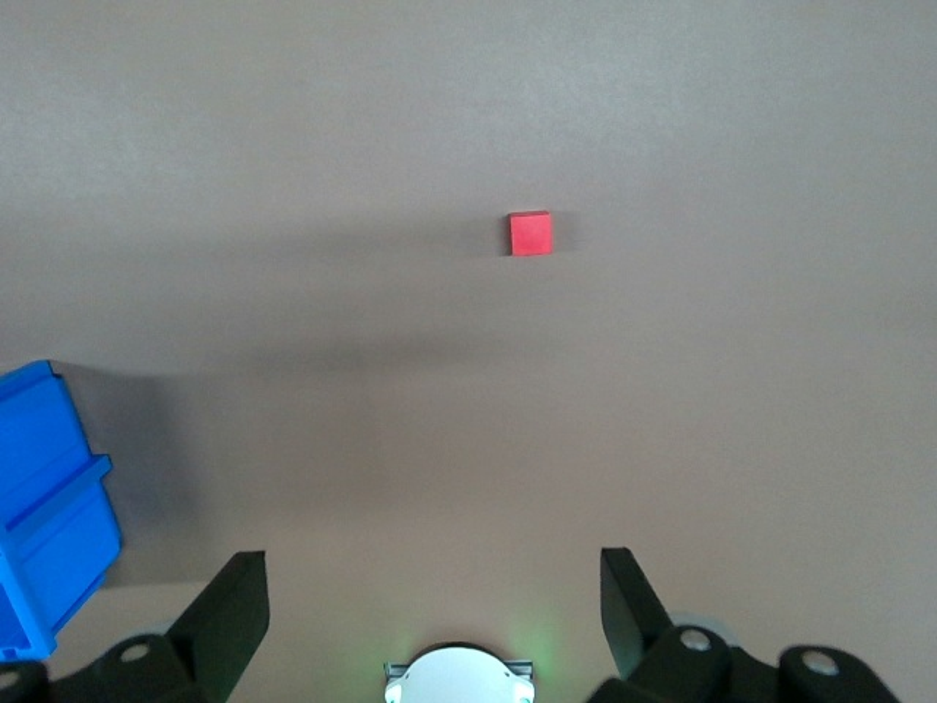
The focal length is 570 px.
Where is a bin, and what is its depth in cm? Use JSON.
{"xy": [51, 513], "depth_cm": 54.1}
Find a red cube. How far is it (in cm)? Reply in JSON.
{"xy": [530, 233], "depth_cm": 50.2}
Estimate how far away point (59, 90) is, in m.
0.502
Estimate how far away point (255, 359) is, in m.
0.583
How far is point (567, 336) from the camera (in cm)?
56.5
